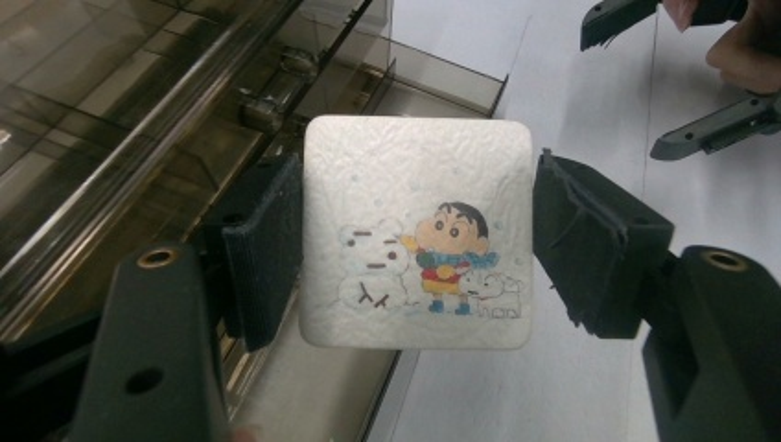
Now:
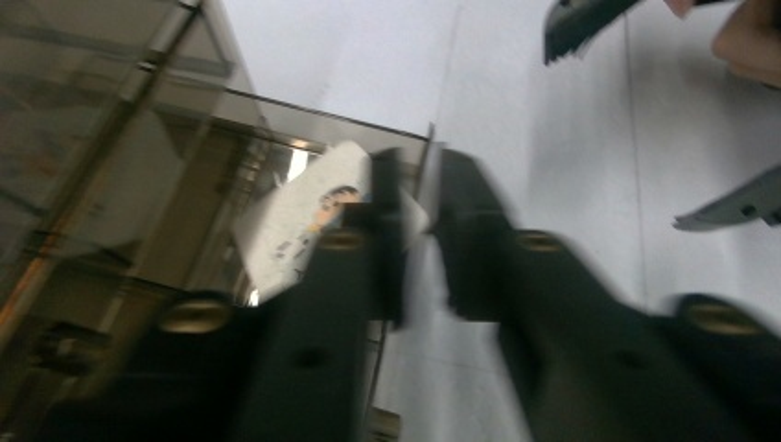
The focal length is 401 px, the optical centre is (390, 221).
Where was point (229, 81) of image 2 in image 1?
[382, 30]
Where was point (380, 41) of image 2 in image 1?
[469, 31]
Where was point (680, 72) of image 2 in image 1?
[689, 80]
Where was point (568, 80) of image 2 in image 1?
[603, 73]
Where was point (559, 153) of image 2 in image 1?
[590, 118]
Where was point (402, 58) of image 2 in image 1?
[484, 44]
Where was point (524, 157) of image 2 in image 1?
[565, 117]
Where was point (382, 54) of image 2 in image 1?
[469, 40]
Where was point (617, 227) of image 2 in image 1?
[628, 169]
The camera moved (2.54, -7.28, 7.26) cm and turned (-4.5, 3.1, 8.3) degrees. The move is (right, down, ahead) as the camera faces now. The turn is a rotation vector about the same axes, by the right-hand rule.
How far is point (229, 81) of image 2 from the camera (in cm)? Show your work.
Match in image 1: (382, 30)
Lens distortion: small
Corrected for the turn = (382, 30) rotated by (4.5, -3.1, -8.3) degrees = (328, -6)
Disparity in x = 328 − 229 = 99 px
Pixels from centre = 328 − 390 = -62 px
Depth = (focal length × move right − pixels from centre × move ahead) ÷ disparity = (401 × 2.54 − (-62) × 7.26) ÷ 99 = (1018.54 − (-450.12)) ÷ 99 = 1468.66 ÷ 99 = 14.8 cm
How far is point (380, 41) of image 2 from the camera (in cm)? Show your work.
Match in image 1: (469, 31)
Lens distortion: small
Corrected for the turn = (469, 31) rotated by (4.5, -3.1, -8.3) degrees = (418, -16)
Disparity in y = -16 − 41 = -57 px
Pixels from centre = -16 − 221 = -237 px
Depth = (focal length × move down − pixels from centre × move ahead) ÷ disparity = (401 × (-7.28) − (-237) × 7.26) ÷ (-57) = (-2919.28 − (-1720.62)) ÷ (-57) = -1198.66 ÷ (-57) = 21.0 cm
